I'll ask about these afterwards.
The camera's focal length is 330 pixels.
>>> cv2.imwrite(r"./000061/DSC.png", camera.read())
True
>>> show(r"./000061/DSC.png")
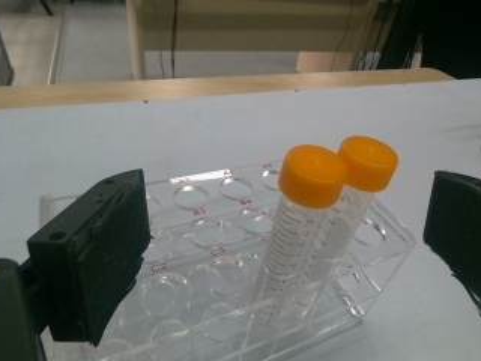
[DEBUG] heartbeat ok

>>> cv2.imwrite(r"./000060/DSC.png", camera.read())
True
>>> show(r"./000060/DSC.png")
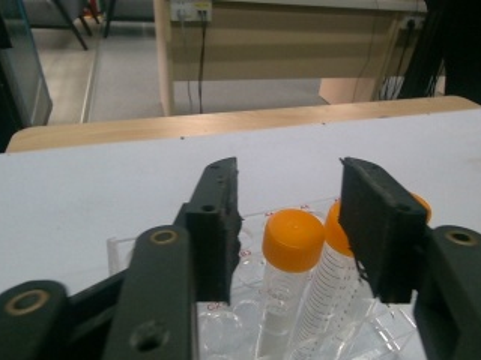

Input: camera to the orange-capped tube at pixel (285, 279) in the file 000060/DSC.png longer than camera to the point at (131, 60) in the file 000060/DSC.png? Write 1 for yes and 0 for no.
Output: 0
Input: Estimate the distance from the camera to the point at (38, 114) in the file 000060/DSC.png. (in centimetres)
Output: 152.7 cm
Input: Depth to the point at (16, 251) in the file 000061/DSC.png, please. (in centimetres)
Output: 20.7 cm
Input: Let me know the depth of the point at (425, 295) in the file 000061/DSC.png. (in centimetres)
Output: 21.3 cm
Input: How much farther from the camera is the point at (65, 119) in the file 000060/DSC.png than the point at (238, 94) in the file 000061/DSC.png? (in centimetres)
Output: 142.6 cm
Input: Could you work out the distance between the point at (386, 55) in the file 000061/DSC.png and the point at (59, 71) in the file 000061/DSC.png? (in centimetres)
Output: 183.1 cm
